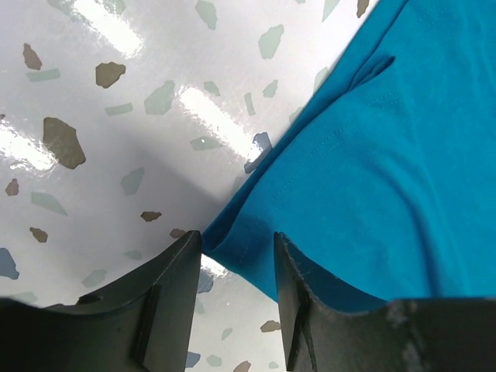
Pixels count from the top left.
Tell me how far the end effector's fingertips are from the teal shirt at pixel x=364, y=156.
about 90 mm
